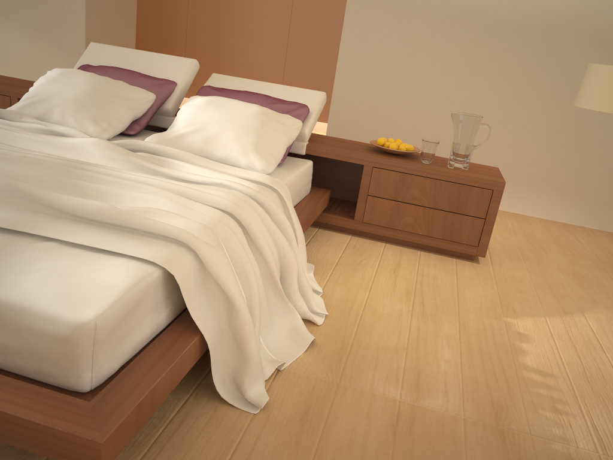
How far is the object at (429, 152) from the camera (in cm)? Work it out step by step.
Opposite edges: (431, 140), (426, 163)
Actual size: about 15.0 cm
Size in the image = sqrt((431 - 426)^2 + (163 - 140)^2) = 24 px
Focal length: about 530 px
Depth = focal length * actual size / size in the image = 530 * 15.0 / 24 = 331.2 cm
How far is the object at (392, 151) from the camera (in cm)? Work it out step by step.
Opposite edges: (370, 144), (420, 152)
Actual size: about 33.4 cm
Size in the image = sqrt((420 - 370)^2 + (152 - 144)^2) = 51 px
Depth = focal length * actual size / size in the image = 530 * 33.4 / 51 = 347.1 cm
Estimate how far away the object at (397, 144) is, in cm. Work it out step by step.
Opposite edges: (376, 142), (413, 147)
Actual size: about 25.1 cm
Size in the image = sqrt((413 - 376)^2 + (147 - 142)^2) = 37 px
Depth = focal length * actual size / size in the image = 530 * 25.1 / 37 = 359.5 cm
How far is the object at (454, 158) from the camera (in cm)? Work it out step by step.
Opposite edges: (458, 143), (453, 168)
Actual size: about 16.0 cm
Size in the image = sqrt((458 - 453)^2 + (168 - 143)^2) = 25 px
Depth = focal length * actual size / size in the image = 530 * 16.0 / 25 = 339.2 cm
